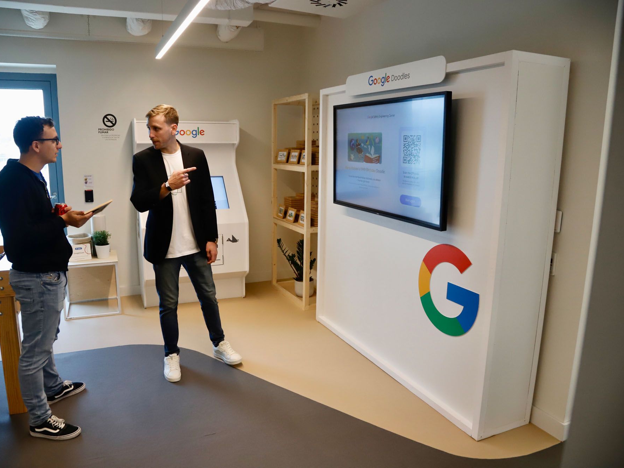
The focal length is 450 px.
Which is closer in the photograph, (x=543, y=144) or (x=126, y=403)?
(x=543, y=144)

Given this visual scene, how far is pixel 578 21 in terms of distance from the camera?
7.57 ft

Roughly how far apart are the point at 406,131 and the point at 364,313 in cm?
144

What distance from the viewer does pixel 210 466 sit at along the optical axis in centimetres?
224

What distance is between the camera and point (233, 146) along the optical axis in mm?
4876

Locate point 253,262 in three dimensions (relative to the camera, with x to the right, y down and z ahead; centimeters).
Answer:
(-71, 35, 542)

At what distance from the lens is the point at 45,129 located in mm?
2305

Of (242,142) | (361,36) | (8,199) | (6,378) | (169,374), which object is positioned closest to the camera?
(8,199)

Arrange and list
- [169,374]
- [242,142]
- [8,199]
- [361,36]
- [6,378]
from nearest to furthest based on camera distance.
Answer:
[8,199] < [6,378] < [169,374] < [361,36] < [242,142]

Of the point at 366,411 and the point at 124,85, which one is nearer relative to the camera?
the point at 366,411

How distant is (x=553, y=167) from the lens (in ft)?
7.85

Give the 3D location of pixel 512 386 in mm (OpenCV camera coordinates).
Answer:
(1119, 854, 2565)

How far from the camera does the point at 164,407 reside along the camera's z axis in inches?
107

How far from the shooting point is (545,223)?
2438mm

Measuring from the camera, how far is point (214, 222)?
3102mm

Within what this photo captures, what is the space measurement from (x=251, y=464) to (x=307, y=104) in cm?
305

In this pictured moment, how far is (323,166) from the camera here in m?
3.91

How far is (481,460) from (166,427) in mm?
1706

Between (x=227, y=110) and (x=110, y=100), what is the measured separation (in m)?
1.20

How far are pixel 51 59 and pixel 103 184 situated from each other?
49.6 inches

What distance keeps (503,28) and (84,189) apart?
3.94 m

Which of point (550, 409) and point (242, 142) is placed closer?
point (550, 409)

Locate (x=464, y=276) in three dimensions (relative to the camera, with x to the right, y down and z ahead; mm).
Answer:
(857, 242, 2584)
